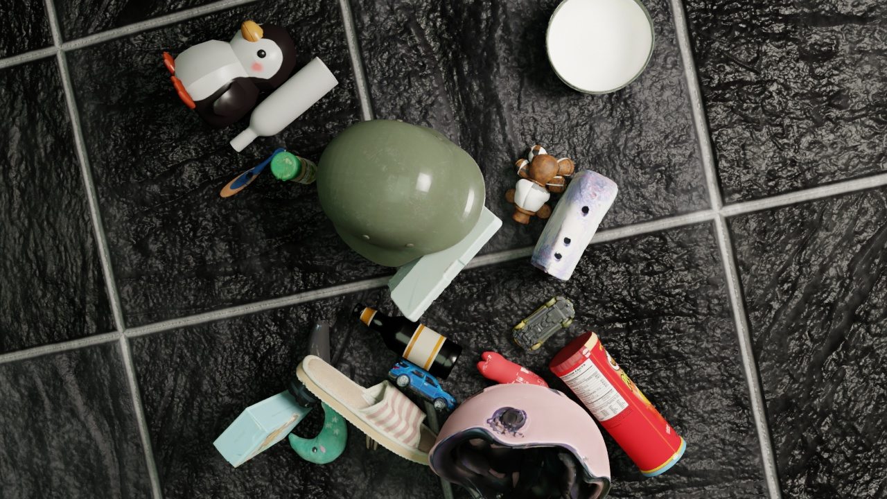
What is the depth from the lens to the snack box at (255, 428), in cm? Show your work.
Edges: (225, 460), (309, 408)
Real size across the view ~ 15.2 cm
Apparent size = sqrt((309 - 225)**2 + (460 - 408)**2) = 99 px
Focal length ~ 640 px
Distance = focal length * real size / apparent size = 640 * 15.2 / 99 = 98.3 cm
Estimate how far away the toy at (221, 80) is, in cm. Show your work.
Edges: (178, 96), (296, 51)
Real size across the view ~ 19.8 cm
Apparent size = sqrt((296 - 178)**2 + (96 - 51)**2) = 126 px
Distance = focal length * real size / apparent size = 640 * 19.8 / 126 = 100.6 cm
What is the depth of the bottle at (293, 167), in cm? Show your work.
Edges: (269, 163), (316, 171)
Real size across the view ~ 7.3 cm
Apparent size = sqrt((316 - 269)**2 + (171 - 163)**2) = 48 px
Distance = focal length * real size / apparent size = 640 * 7.3 / 48 = 97.3 cm
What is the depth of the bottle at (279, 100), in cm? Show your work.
Edges: (232, 147), (328, 68)
Real size across the view ~ 19.9 cm
Apparent size = sqrt((328 - 232)**2 + (147 - 68)**2) = 124 px
Distance = focal length * real size / apparent size = 640 * 19.9 / 124 = 102.7 cm
